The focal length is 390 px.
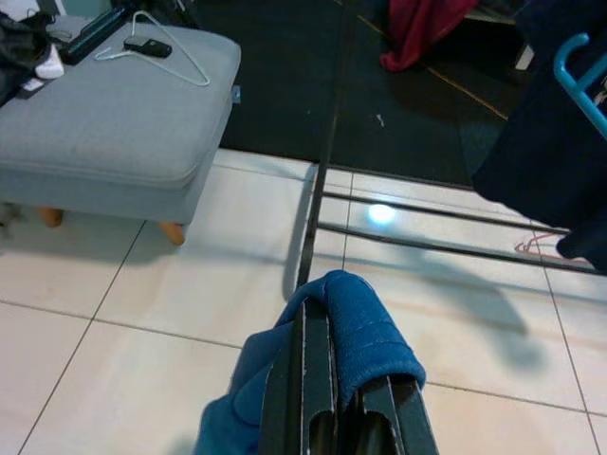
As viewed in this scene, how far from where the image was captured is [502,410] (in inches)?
32.94

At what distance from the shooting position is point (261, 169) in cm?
123.4

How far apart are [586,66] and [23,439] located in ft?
3.859

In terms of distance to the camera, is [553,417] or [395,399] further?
[553,417]

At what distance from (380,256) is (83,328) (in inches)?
29.64

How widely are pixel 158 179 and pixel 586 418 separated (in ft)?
3.420

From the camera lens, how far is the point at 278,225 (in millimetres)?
1099

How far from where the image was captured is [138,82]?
844mm

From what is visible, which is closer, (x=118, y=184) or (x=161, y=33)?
(x=118, y=184)

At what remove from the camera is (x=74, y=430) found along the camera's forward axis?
0.752 m

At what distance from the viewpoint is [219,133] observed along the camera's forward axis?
983 millimetres

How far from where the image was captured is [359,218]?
44.68 inches

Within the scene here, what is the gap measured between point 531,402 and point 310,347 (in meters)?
0.991

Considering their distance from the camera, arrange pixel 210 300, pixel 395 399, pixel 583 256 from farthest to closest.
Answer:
1. pixel 210 300
2. pixel 583 256
3. pixel 395 399

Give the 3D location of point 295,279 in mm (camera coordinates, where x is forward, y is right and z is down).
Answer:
(988, -26, 135)

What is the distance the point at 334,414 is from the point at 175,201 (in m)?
0.793

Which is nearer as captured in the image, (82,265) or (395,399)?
(395,399)

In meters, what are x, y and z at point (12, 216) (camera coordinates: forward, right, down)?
(1.043, -0.800, -0.027)

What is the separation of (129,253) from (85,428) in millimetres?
414

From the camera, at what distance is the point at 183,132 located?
76.6 cm

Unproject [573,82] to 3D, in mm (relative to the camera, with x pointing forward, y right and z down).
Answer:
(550, 387, -208)

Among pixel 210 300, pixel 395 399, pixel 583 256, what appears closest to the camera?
pixel 395 399

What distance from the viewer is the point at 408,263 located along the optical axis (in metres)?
1.048
